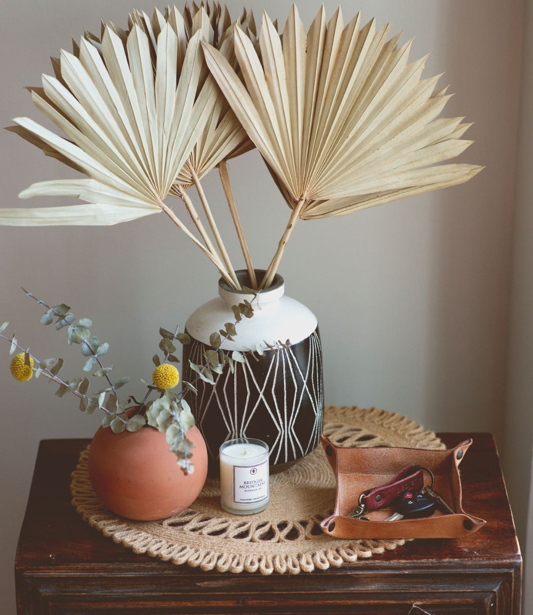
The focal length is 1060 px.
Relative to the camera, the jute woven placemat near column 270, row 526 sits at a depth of 1.14 m.
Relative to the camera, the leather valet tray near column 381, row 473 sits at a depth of 1.21 m.
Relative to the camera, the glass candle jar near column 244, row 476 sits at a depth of 1.14 m.
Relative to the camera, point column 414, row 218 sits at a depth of 1.39 m.
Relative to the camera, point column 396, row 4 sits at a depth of 1.30 m.
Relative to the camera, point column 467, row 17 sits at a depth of 1.30 m.
